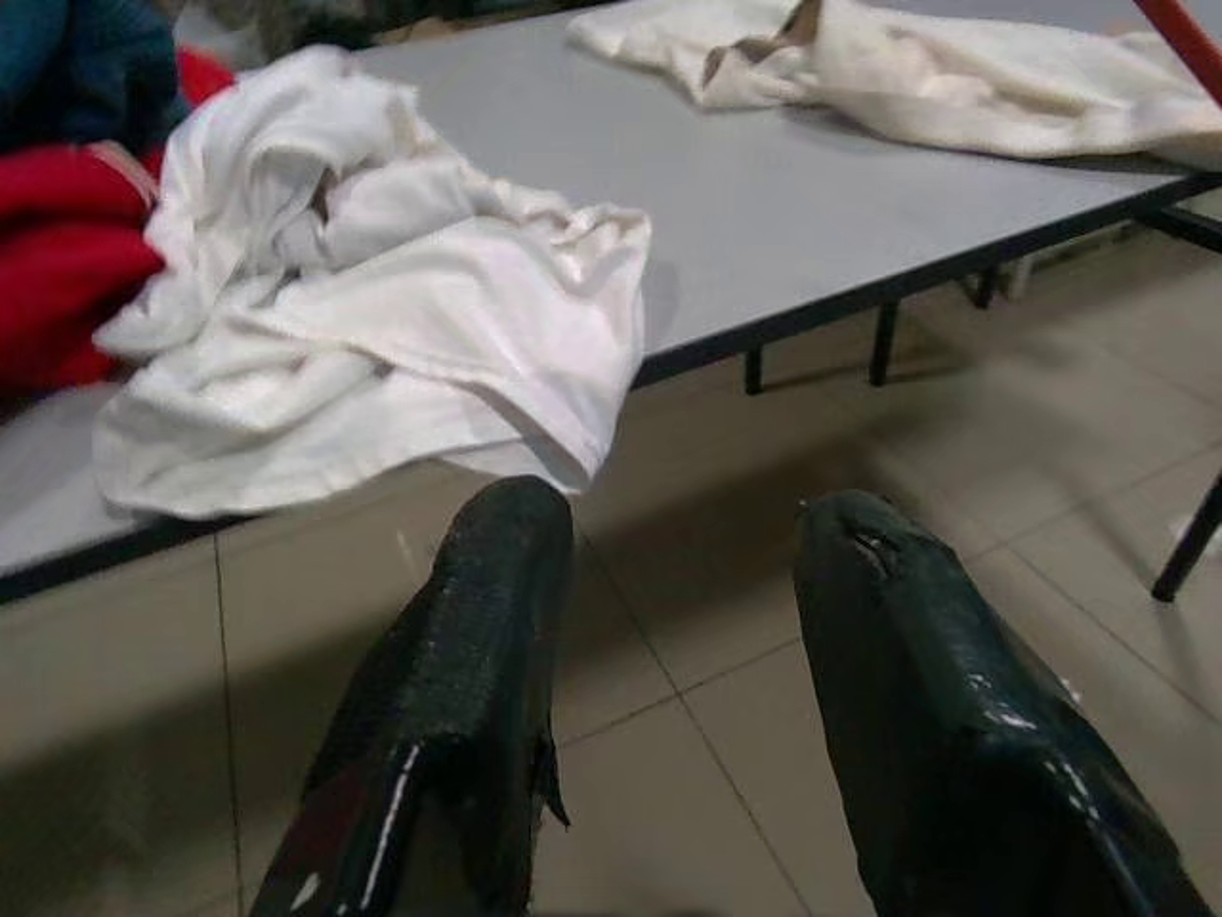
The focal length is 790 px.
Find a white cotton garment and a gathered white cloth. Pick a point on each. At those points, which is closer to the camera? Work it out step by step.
White cotton garment: at (367, 306), depth ~ 34.4 cm
Gathered white cloth: at (1024, 90), depth ~ 49.9 cm
Depths: 34.4 < 49.9
Answer: white cotton garment
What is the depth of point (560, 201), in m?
0.402
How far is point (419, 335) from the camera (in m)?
0.328
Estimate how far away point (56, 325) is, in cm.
33.5
